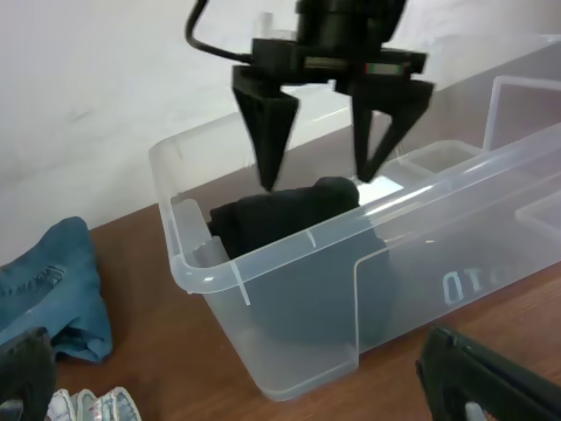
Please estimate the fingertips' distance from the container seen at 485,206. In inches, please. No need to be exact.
The gap between the jaw tips and the container seen at 485,206 is about 9 in.
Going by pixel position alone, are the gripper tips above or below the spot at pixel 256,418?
In the photo, the gripper tips are above the spot at pixel 256,418.
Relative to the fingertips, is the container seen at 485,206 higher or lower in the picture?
In the picture, the container seen at 485,206 appears higher than the fingertips.
